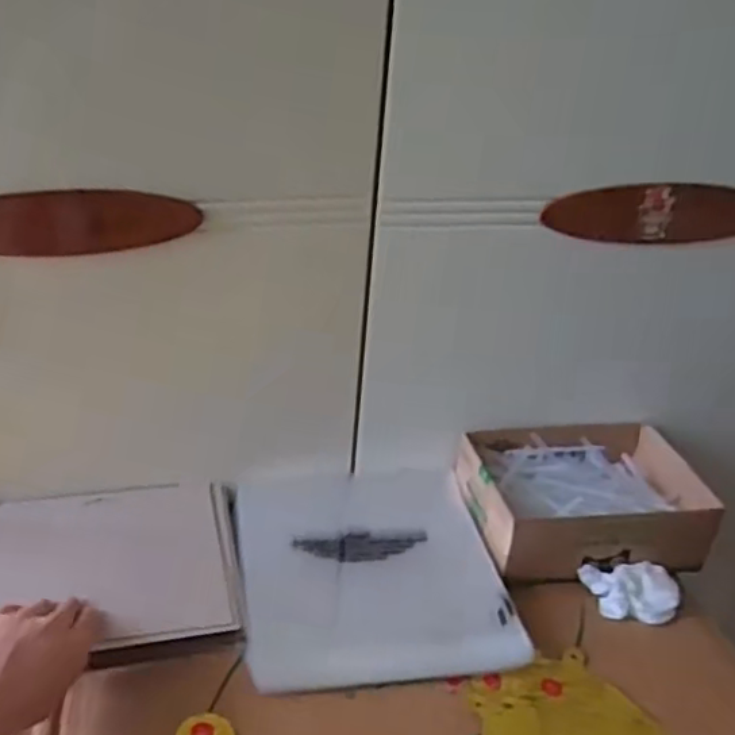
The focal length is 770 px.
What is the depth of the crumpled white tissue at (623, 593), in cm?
61.6
